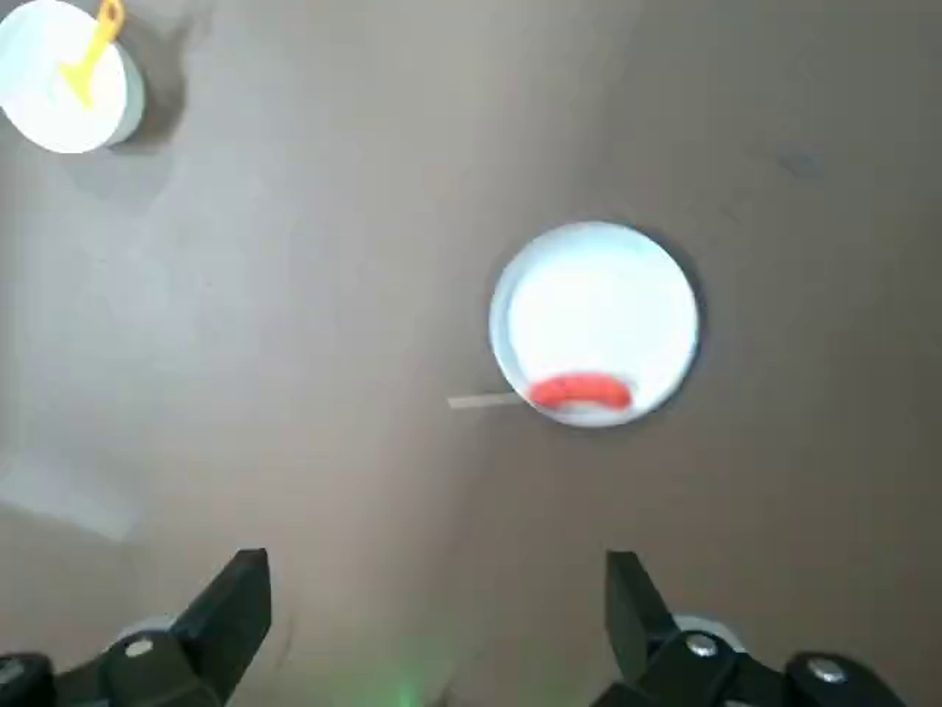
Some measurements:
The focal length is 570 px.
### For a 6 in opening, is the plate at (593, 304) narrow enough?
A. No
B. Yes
A

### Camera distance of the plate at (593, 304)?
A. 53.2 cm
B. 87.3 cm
A

